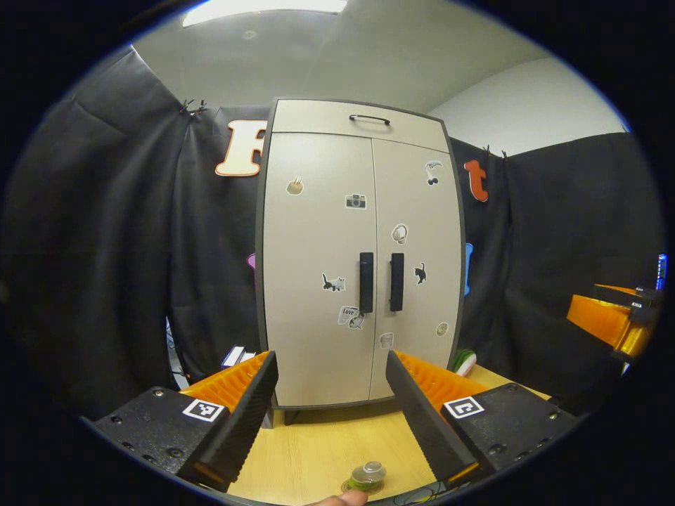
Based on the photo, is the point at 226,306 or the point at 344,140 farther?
the point at 226,306

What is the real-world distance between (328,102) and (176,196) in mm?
634

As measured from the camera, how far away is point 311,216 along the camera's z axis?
44.8 centimetres

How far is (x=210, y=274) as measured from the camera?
28.69 inches

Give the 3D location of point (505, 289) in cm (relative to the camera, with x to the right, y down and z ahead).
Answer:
(83.7, 19.9, 87.9)

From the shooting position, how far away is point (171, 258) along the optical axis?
63.9cm

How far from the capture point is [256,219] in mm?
433

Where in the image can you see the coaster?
(351, 485)

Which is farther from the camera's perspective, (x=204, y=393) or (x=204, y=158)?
(x=204, y=158)

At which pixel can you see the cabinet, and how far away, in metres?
(359, 119), 0.489 metres

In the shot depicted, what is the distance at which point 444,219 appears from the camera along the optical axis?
0.51 meters

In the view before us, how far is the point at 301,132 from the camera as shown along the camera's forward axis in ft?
1.50

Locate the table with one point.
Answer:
(317,443)

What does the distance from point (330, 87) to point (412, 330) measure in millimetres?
2122

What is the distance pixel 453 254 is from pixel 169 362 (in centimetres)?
100.7

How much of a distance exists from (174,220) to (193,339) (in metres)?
0.51

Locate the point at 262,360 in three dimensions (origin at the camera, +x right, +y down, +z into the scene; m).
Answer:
(-0.049, 0.080, 0.126)

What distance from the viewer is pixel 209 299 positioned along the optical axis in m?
0.72

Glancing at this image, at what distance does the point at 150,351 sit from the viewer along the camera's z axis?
45.3 centimetres

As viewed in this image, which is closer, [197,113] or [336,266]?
[336,266]
